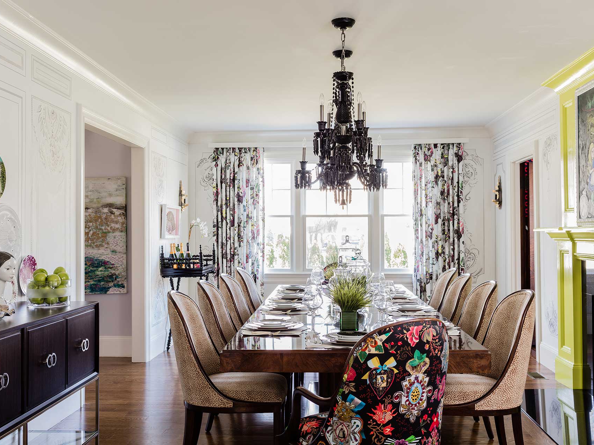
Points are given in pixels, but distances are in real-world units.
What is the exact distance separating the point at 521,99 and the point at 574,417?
3.04 metres

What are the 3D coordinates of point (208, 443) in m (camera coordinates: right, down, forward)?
(-0.54, 1.37, 3.05)

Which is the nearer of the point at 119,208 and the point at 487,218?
the point at 119,208

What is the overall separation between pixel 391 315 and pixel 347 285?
66 centimetres

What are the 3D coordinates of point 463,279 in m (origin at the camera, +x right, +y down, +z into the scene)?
(1.31, 0.45, 3.88)

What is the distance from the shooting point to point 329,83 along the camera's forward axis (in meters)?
4.37

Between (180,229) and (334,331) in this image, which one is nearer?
(334,331)

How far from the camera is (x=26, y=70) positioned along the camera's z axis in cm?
318

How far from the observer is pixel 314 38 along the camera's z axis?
3.33 meters

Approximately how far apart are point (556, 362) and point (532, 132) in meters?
2.29

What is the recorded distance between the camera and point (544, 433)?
3.20m

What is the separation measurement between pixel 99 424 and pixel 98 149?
10.4 ft

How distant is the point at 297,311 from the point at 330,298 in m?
0.62

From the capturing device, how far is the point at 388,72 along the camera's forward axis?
4.03 m

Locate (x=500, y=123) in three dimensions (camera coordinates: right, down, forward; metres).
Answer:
(2.43, -1.18, 5.91)

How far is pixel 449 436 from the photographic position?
10.4 ft

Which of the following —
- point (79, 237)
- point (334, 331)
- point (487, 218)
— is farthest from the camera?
point (487, 218)

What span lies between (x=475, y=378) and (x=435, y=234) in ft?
12.5

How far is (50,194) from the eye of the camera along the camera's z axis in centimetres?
343

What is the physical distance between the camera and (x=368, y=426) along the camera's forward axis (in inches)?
70.5

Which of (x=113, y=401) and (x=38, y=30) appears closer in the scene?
(x=38, y=30)

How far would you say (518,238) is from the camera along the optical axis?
5680 millimetres

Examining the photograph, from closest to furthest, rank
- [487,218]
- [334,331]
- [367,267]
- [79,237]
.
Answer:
[334,331] → [367,267] → [79,237] → [487,218]
